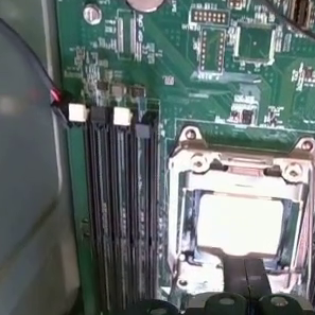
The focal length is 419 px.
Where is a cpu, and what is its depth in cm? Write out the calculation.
Position in the image: (238, 222)
Endpoints: (197, 221), (281, 229)
Size in the image = √((281 - 197)² + (229 - 221)²) = 84 px
True size ≈ 4.3 cm
Distance from the camera = focal length · true size / size in the image = 419 · 4.3 / 84 = 21.4 cm
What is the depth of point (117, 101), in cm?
20.3
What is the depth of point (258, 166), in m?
0.204
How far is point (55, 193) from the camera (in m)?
0.213
